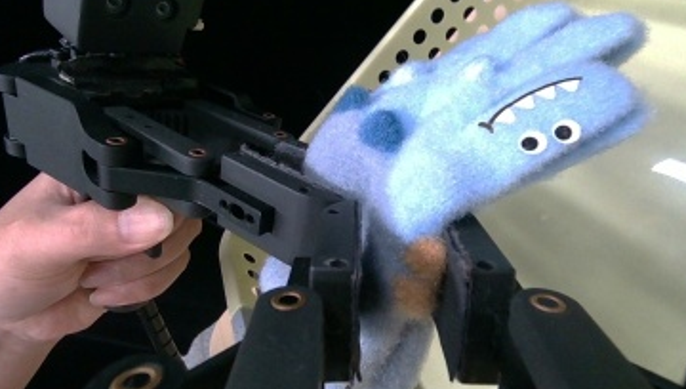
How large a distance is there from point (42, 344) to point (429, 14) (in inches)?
10.37

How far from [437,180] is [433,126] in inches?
0.56

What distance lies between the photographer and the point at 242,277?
24.0 centimetres

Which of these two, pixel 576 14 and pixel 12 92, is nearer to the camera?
pixel 576 14

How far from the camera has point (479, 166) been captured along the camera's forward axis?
0.085 meters

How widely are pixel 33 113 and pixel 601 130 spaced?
16.5 cm

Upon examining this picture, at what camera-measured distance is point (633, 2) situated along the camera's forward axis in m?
0.232

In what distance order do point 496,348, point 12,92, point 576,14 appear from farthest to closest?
point 12,92
point 576,14
point 496,348

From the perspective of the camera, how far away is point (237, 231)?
124 mm

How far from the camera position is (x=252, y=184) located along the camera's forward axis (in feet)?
0.390

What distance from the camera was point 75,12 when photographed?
149 mm

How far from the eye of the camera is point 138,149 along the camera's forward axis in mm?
124

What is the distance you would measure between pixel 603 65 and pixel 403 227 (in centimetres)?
5.2

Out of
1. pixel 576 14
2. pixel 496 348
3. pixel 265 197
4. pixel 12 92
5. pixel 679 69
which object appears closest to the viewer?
pixel 496 348

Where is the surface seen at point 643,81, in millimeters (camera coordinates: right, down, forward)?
(154, -58, 209)

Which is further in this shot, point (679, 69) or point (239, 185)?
point (679, 69)

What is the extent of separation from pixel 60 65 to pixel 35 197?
0.193 ft

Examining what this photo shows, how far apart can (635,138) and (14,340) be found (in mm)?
311

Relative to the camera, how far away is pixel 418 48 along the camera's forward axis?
0.245 m

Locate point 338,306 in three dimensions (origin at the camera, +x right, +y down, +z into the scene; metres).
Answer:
(-0.001, 0.019, 0.069)

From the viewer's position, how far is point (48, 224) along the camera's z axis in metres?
0.149

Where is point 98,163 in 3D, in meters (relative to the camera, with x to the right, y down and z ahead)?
(-0.070, -0.009, 0.119)

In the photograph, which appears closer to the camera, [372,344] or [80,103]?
[372,344]
